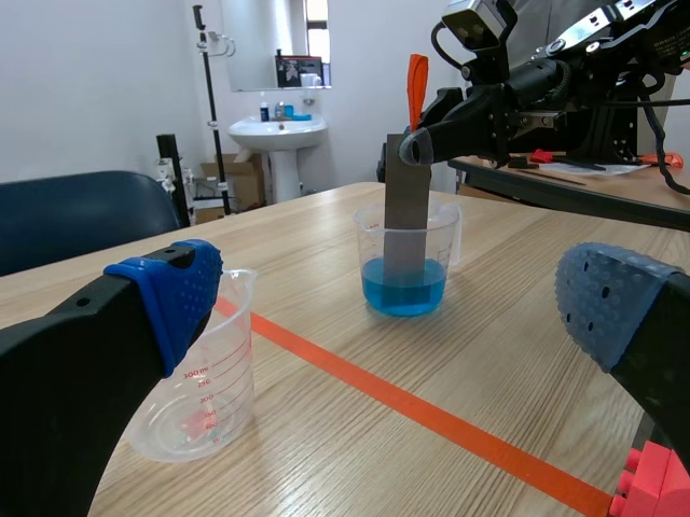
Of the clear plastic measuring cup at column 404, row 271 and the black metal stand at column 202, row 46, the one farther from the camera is the black metal stand.
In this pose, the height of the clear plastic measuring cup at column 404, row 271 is 84 mm.
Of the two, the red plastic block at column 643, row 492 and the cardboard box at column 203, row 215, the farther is the cardboard box.
